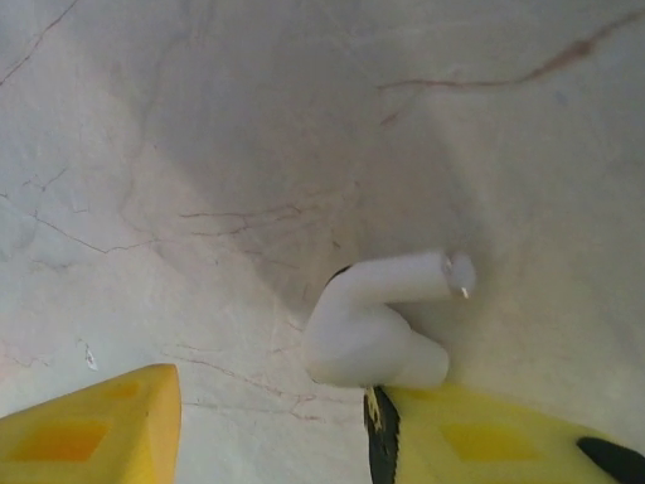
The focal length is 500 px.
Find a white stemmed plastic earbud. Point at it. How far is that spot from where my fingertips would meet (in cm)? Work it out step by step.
Where the fingertips would meet: at (271, 390), depth ≈ 9.3 cm
White stemmed plastic earbud: at (360, 343), depth ≈ 8.1 cm
Ahead = object depth - fingertip depth = 8.1 - 9.3 = -1.2 cm
Right of the fingertips ≈ 1.4 cm
Down from the fingertips ≈ -1.2 cm
Straight-line distance = √(ahead² + right² + down²) = √((-1.2)² + 1.4² + (-1.2)²) = 2.2 cm
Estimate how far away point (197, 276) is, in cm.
11.2
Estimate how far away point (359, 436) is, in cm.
10.2
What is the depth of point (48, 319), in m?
0.172
